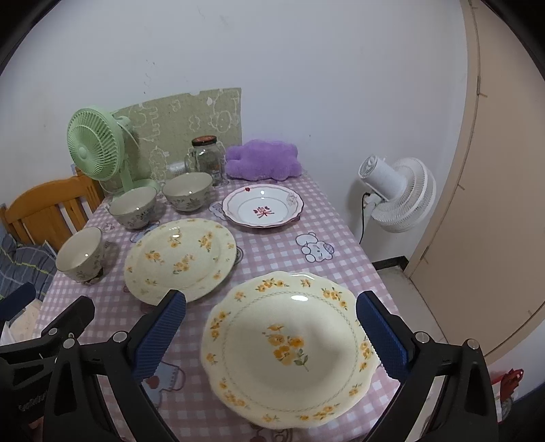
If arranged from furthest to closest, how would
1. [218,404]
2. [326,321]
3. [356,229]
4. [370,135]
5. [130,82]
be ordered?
[356,229] > [370,135] > [130,82] > [326,321] > [218,404]

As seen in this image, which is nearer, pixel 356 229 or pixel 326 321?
pixel 326 321

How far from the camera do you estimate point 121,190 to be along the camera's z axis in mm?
555

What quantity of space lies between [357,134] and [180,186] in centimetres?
62.9

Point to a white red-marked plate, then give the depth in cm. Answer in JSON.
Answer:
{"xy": [262, 209], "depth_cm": 48.4}

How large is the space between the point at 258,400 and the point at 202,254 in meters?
0.263

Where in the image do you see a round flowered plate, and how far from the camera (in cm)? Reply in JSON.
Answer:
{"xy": [181, 258], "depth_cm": 35.9}

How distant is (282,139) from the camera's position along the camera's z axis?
0.646 meters

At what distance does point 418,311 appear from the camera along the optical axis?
39.49 inches

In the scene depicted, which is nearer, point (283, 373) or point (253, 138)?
point (283, 373)

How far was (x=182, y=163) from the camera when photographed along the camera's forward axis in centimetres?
55.2

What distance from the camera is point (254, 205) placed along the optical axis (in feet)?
1.627

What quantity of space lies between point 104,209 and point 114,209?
19.7 centimetres

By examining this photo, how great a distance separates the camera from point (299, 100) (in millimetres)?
569

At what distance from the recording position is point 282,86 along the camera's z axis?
1.748 feet

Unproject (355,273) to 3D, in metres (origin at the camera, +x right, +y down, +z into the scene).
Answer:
(0.148, 0.070, 0.343)

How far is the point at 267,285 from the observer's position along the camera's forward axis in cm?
29.3

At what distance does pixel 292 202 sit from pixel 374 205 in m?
0.375

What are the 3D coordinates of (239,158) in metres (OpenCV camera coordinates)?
(-0.096, -0.228, 0.604)
